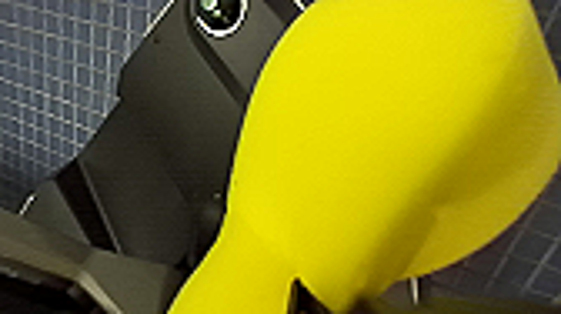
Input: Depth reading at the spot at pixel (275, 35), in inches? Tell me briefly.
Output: 9.9 inches.
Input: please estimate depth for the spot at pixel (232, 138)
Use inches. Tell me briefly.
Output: The spot at pixel (232, 138) sits about 11.3 inches away.
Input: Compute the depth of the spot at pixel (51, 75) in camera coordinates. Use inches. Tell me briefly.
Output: It's roughly 28.8 inches from the lens.
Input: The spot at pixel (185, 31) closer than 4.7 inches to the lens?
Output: No
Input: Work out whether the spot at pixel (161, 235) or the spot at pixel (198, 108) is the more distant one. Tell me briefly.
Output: The spot at pixel (161, 235).
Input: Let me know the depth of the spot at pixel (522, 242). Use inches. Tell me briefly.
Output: The depth is 18.5 inches.
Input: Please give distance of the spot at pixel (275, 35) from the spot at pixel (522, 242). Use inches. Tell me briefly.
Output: About 20.4 inches.
